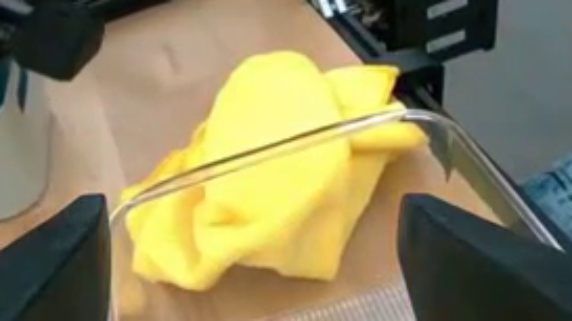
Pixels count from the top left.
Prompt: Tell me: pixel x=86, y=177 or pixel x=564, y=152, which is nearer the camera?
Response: pixel x=86, y=177

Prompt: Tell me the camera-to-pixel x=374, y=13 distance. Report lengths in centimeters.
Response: 69 cm

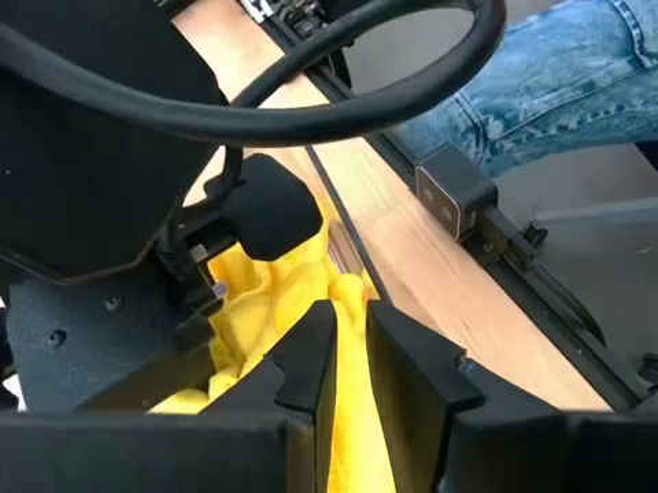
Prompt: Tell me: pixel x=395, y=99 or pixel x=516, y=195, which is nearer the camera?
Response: pixel x=395, y=99

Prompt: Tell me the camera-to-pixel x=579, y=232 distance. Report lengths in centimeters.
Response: 104 cm

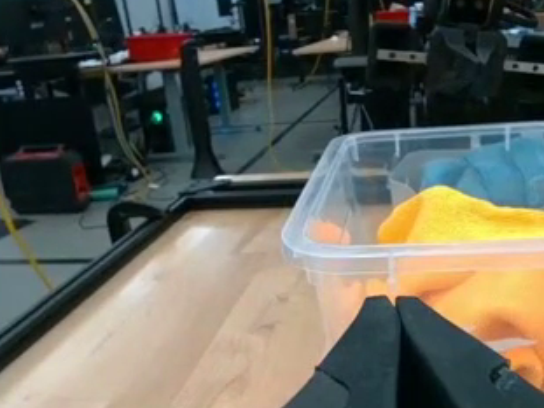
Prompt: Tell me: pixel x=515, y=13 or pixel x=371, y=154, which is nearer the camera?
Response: pixel x=371, y=154

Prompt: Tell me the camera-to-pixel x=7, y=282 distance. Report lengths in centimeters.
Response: 304 cm

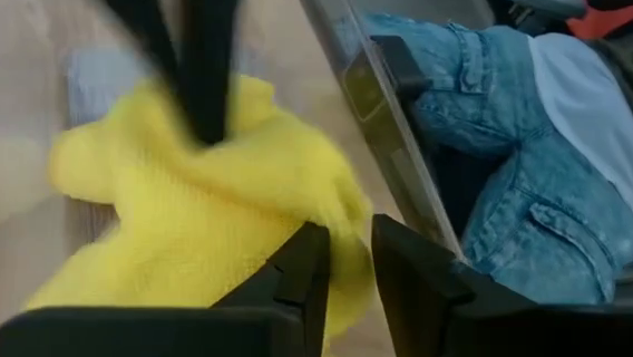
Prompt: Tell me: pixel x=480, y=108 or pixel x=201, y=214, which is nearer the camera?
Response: pixel x=201, y=214

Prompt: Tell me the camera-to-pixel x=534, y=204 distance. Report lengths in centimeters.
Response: 50 cm

